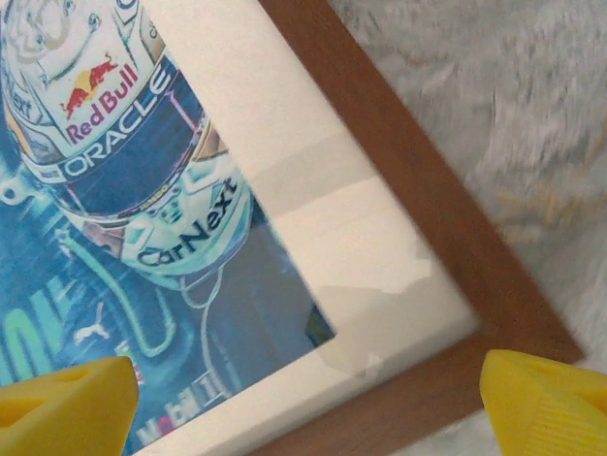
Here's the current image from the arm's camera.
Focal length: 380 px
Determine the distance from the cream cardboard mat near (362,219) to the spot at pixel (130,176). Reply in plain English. Measured point to point, the cream cardboard mat near (362,219) and the spot at pixel (130,176) are 4.5 inches apart.
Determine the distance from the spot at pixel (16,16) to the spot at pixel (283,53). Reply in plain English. Measured point to point, the spot at pixel (16,16) and the spot at pixel (283,53) are 7.1 inches apart.
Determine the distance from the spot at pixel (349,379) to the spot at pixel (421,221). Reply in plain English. Measured point to point, the spot at pixel (349,379) and the spot at pixel (421,221) are 2.6 inches apart.
